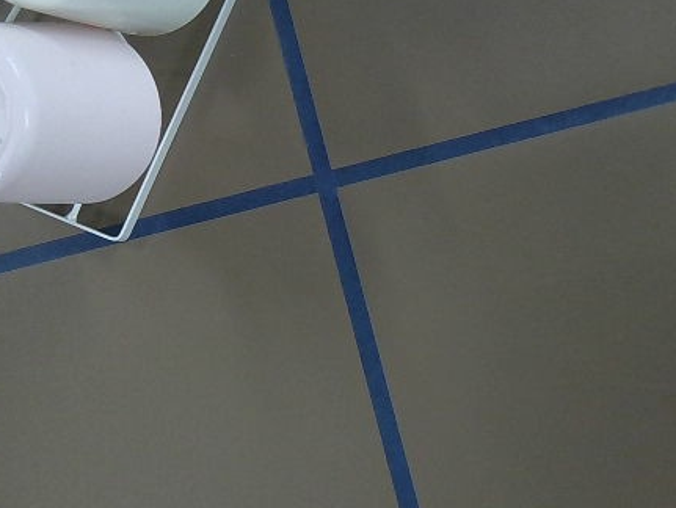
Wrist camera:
What is the distance between the camera and the surface at (529, 8)? approx. 393 millimetres
Camera distance of the surface at (399, 240)? approx. 390 millimetres
Let me know whether the surface at (218, 314) is farther from the camera than 200 millimetres. yes
How far does the camera sit from the surface at (66, 179)? approx. 256 millimetres
Say how far the surface at (66, 179) is from the surface at (399, 240). approx. 187 millimetres
